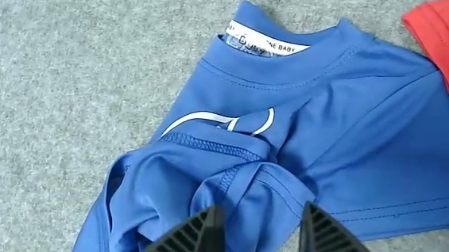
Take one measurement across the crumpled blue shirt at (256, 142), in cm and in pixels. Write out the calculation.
True size: about 23.9 cm
Endpoints: (103, 186), (446, 88)
Size in the image = sqrt((446 - 103)^2 + (186 - 88)^2) = 357 px
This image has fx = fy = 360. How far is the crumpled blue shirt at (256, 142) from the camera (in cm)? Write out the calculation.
Depth = focal length * true size / size in the image = 360 * 23.9 / 357 = 24.1 cm
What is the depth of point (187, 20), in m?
0.305
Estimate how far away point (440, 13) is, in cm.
23.7
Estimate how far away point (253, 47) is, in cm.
26.2
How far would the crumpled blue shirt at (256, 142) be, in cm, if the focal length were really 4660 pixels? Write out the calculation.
Depth = focal length * true size / size in the image = 4660 * 23.9 / 357 = 312.0 cm
